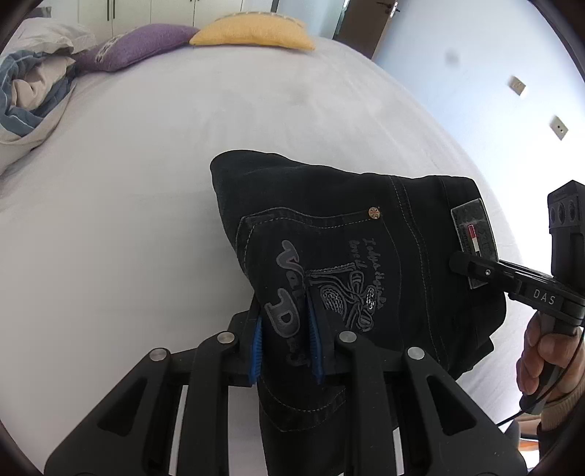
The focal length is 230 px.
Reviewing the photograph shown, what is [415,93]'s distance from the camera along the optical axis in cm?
148.3

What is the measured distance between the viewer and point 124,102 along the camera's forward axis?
0.296 metres

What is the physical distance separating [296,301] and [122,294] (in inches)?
6.63

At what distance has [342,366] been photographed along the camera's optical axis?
0.209ft

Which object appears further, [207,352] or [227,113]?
[227,113]

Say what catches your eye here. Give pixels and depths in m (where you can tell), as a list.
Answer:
- yellow cushion (252, 33)
- purple cushion (143, 45)
- folded pants (339, 234)
- bed (128, 204): 0.203 m

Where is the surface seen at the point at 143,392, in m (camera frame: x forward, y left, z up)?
(0.043, 0.041, -0.045)

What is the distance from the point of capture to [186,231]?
205mm

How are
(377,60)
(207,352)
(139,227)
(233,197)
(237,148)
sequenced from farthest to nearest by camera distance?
(377,60)
(237,148)
(139,227)
(233,197)
(207,352)

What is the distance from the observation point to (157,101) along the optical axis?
0.306 meters

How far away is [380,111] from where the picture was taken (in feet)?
1.402

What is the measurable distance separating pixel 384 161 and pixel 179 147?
0.994 ft

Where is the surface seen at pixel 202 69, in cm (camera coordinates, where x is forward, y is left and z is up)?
(39.8, 20.2, 39.7)

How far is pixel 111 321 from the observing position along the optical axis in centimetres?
14.7

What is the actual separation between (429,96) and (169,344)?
2173 millimetres

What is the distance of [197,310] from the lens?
6.85 inches

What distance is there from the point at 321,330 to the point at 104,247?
0.224 meters

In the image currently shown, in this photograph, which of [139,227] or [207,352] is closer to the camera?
[207,352]
